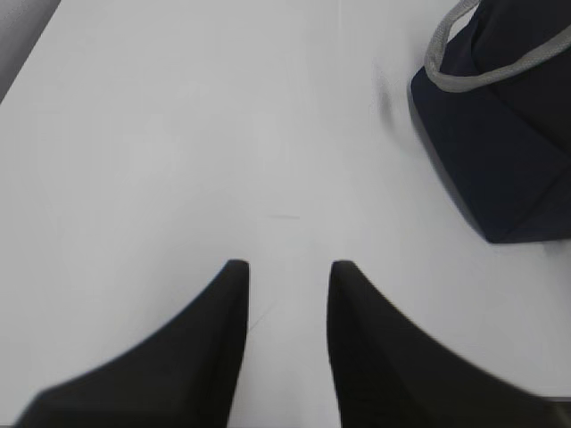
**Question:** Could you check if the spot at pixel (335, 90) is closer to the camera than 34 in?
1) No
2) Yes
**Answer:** 2

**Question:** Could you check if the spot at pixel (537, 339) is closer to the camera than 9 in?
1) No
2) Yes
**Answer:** 1

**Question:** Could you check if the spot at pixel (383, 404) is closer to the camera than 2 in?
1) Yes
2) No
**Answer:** 2

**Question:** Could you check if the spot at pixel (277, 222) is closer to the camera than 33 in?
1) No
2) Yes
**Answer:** 2

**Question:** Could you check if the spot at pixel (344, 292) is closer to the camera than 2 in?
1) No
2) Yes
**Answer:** 1

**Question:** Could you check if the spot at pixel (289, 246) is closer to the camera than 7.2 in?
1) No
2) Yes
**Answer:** 1

